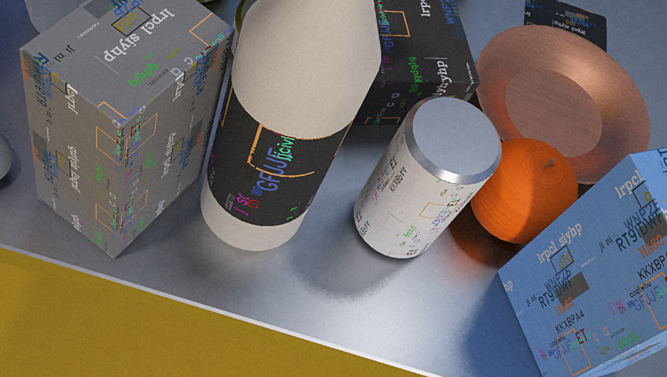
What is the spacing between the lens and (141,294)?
1.734 feet

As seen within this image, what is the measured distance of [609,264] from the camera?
0.48 meters

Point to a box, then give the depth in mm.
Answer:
[123, 110], 391 mm

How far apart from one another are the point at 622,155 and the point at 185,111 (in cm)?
39.6

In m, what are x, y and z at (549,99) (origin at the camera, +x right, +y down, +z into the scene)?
(0.191, -0.079, 0.694)

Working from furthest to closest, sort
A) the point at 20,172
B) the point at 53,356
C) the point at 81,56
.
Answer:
the point at 53,356 → the point at 20,172 → the point at 81,56

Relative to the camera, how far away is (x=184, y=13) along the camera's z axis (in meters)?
0.43

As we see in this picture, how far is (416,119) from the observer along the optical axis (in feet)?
1.61

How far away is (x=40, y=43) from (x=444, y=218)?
0.27 m

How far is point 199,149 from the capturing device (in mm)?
528

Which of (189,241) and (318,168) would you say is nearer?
(318,168)

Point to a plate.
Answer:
[562,97]

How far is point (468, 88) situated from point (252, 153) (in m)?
0.23

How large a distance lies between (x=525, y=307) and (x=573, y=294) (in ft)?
0.20

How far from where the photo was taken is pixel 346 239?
578 mm

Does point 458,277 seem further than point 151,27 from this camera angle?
Yes

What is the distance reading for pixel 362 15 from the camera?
14.88 inches

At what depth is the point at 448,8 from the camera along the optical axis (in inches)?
25.08

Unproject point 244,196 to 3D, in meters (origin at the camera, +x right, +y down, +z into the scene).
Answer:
(-0.056, 0.005, 0.492)
